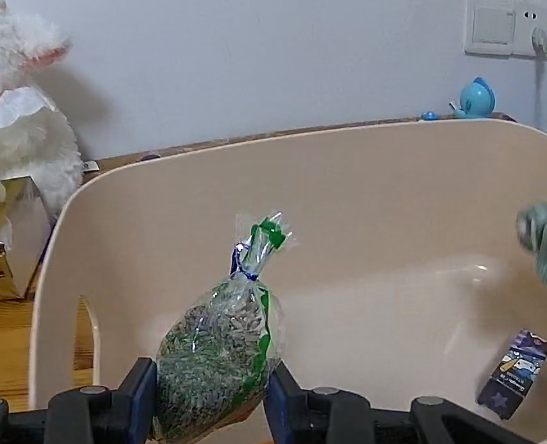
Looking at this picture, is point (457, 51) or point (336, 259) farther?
point (457, 51)

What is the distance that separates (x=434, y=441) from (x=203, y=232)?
218 mm

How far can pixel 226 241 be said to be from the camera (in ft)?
0.951

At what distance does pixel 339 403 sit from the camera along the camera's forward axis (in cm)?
10.1

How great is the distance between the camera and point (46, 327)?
0.503ft

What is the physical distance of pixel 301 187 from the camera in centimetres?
28.7

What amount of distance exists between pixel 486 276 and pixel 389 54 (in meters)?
0.344

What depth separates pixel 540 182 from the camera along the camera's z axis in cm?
28.7

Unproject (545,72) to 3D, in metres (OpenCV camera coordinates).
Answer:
(0.433, -0.239, 0.643)

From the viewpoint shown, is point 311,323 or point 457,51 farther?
point 457,51

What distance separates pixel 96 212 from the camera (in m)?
0.238

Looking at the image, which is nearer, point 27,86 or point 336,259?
point 336,259

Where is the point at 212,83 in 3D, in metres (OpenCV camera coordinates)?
(-0.067, -0.160, 0.533)

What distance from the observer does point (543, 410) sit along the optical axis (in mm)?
235

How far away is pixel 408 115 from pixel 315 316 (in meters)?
0.404

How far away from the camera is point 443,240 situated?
333mm

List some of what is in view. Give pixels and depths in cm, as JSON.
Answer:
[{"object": "beige bin", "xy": [371, 144], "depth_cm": 28.5}, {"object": "dark packet", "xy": [515, 375], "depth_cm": 23.3}, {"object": "seed bag", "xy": [217, 362], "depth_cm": 14.0}]

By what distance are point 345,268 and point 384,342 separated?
59 millimetres
